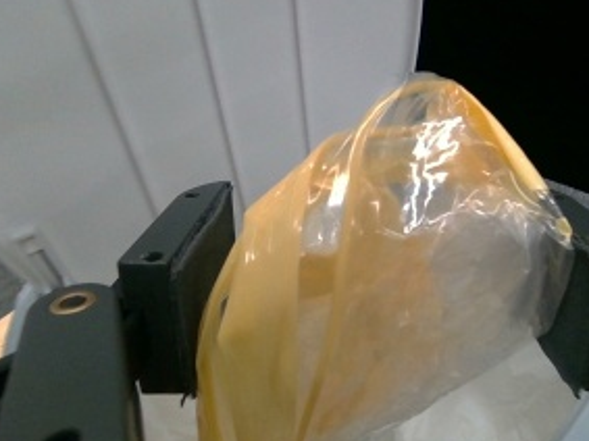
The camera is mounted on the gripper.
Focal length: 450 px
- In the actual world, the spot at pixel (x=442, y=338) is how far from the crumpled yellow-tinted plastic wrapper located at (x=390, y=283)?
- 16 mm
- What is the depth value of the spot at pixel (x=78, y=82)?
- 132 mm
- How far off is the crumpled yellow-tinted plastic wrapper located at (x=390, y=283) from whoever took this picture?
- 79 mm
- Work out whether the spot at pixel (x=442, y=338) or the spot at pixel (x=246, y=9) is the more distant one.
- The spot at pixel (x=246, y=9)
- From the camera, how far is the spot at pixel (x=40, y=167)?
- 139 mm
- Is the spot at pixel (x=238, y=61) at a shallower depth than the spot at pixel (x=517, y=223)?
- No
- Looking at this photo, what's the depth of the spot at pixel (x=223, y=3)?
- 139 mm
